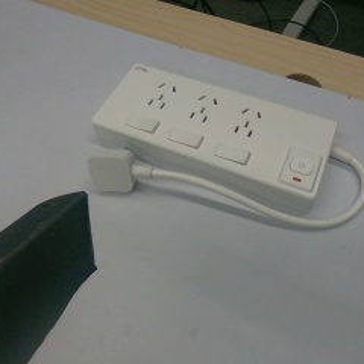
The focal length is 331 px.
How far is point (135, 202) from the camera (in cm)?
28.8
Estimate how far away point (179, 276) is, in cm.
25.5
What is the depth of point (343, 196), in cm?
28.6
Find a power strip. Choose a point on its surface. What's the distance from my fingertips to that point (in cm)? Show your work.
Where the fingertips would meet: at (243, 200), depth ≈ 11.2 cm
Power strip: at (215, 132), depth ≈ 29.4 cm
Ahead = object depth - fingertip depth = 29.4 - 11.2 = 18.2 cm
Right of the fingertips ≈ -1.0 cm
Down from the fingertips ≈ -5.0 cm
Straight-line distance = sqrt(ahead^2 + right^2 + down^2) = sqrt(18.2^2 + (-1.0)^2 + (-5.0)^2) = 18.9 cm
